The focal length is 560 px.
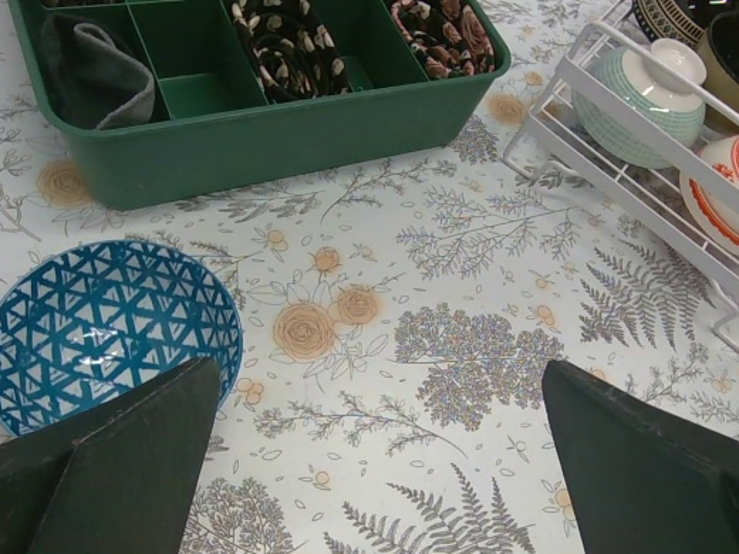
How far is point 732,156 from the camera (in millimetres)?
412

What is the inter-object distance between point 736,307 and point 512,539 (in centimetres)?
28.1

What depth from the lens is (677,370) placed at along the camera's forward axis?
412 millimetres

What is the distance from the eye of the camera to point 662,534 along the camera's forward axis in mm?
84

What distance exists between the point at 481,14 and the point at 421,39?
4.7cm

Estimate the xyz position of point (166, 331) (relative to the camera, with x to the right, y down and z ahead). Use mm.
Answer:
(-117, 32, 323)

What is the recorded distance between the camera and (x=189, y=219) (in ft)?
1.24

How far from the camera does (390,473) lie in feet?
1.07

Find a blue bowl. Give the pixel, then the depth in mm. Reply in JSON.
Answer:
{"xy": [110, 331], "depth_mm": 316}

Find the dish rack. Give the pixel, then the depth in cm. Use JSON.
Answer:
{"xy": [610, 110], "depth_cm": 40.8}

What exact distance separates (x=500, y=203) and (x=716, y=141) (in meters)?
0.18

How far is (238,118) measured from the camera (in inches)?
12.76

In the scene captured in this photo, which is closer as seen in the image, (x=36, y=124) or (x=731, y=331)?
(x=36, y=124)

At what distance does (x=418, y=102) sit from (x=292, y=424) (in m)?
0.23

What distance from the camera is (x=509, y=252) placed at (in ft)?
1.40

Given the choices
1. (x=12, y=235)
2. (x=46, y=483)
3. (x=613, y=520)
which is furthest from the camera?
(x=12, y=235)

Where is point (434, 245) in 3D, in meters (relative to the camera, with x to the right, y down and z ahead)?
(0.048, -0.023, 0.414)

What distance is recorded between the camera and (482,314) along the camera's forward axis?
39.5 centimetres

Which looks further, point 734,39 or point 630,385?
point 734,39
